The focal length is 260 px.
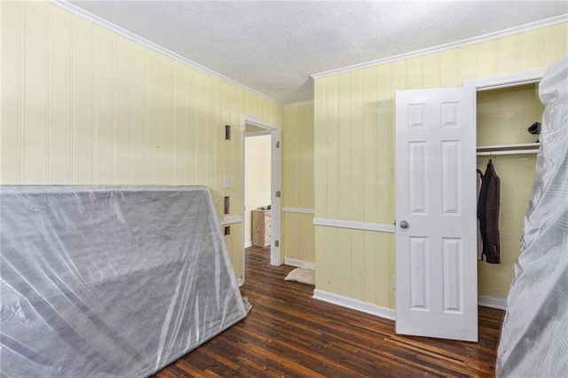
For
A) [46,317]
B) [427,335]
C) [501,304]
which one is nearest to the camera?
[46,317]

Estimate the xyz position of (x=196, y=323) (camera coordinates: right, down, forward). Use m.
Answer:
(-0.72, 1.11, 2.16)

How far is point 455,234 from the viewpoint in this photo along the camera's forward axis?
2.19 meters

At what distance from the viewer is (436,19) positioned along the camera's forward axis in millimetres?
1976

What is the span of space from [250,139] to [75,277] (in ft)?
14.2

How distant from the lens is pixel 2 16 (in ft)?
5.12

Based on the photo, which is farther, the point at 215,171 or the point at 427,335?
the point at 215,171

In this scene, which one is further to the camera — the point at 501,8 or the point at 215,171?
the point at 215,171

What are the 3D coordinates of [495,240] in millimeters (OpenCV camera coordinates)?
(2013, 494, 2496)

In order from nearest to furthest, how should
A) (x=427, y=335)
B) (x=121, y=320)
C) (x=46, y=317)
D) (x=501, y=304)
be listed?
(x=46, y=317), (x=121, y=320), (x=427, y=335), (x=501, y=304)

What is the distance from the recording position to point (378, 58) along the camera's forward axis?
102 inches

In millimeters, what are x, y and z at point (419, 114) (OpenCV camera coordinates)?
(1167, -639, 2264)

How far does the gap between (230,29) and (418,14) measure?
1.42 metres

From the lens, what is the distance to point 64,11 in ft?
5.97

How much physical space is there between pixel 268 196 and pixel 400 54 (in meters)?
4.18

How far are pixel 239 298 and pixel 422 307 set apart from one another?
166 cm

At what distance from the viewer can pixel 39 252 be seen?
156 centimetres

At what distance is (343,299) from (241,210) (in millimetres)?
1588

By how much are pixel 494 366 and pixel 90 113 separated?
3461 millimetres

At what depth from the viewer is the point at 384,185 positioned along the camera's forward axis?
264cm

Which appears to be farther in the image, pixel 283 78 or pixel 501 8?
pixel 283 78

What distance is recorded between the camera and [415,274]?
2291 millimetres

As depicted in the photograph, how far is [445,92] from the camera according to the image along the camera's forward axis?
2.20 metres
